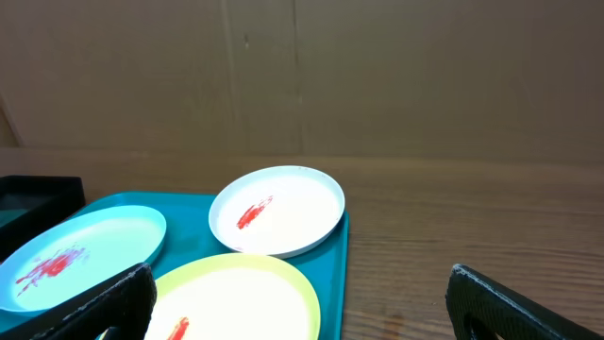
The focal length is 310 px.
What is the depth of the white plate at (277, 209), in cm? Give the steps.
Actual span ~ 18.1 cm
Edge pixels: (209, 212), (343, 212)
Span in the image = 343 - 209 = 134 px
Distance from the camera = focal length * actual span / span in the image = 310 * 18.1 / 134 = 41.9 cm
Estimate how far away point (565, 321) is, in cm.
6.0
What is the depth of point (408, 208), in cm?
44.6
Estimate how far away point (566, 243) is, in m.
0.356
